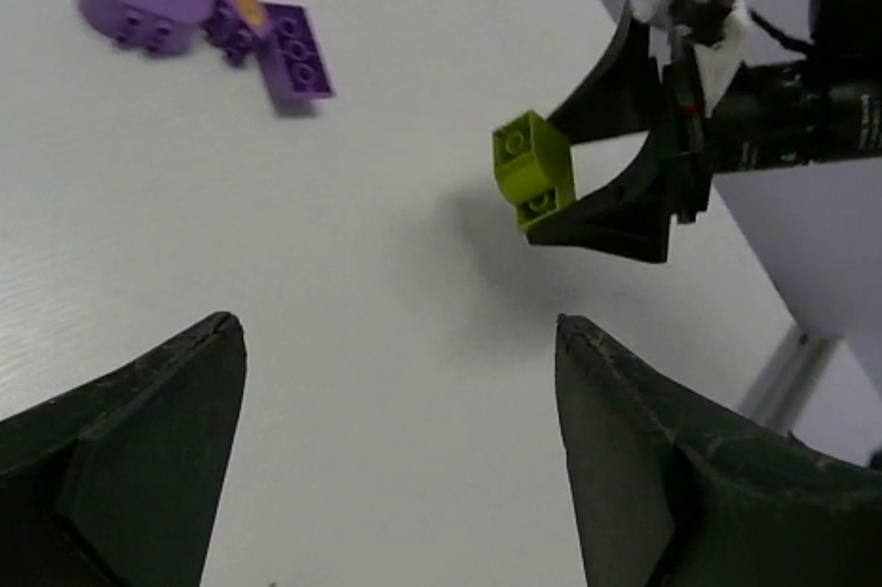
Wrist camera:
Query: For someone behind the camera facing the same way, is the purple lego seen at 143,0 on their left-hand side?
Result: yes
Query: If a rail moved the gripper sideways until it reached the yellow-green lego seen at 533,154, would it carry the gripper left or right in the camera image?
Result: right
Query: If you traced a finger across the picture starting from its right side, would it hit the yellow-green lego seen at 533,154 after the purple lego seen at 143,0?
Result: no
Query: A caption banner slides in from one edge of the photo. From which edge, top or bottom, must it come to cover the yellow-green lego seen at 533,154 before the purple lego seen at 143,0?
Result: bottom
